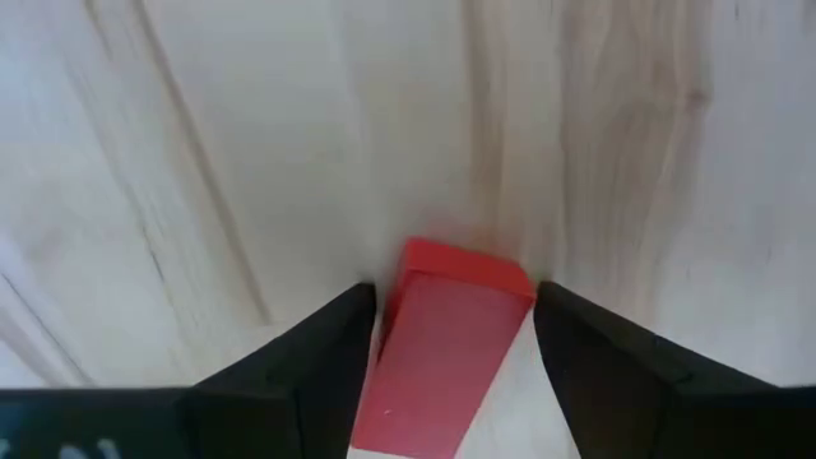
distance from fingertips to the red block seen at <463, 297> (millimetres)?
approximately 24 mm
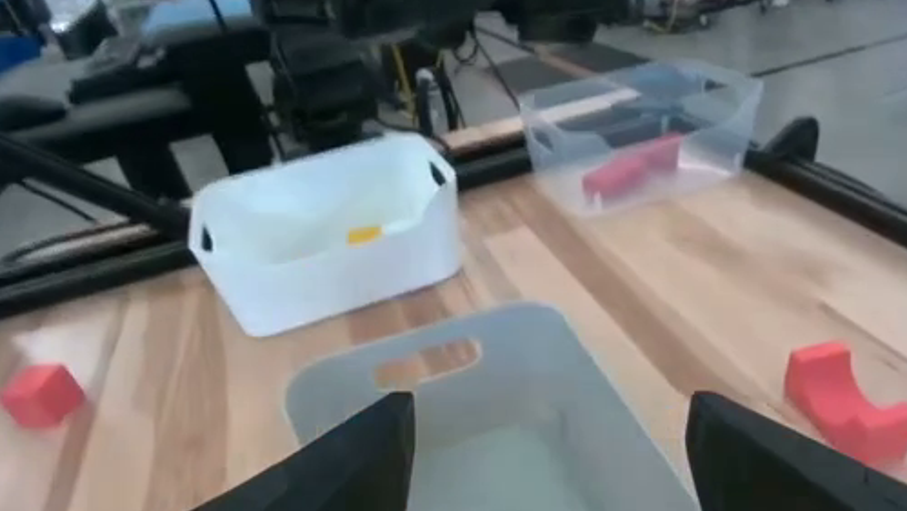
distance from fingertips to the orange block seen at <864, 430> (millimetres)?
approximately 238 mm
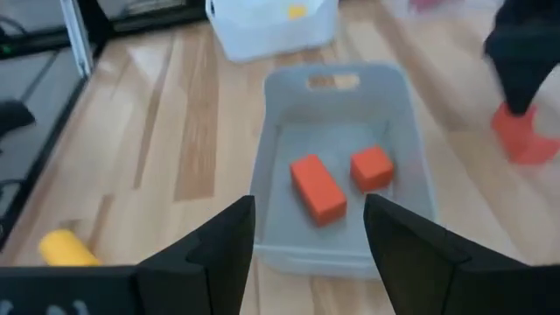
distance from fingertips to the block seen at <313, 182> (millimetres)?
approximately 153 mm
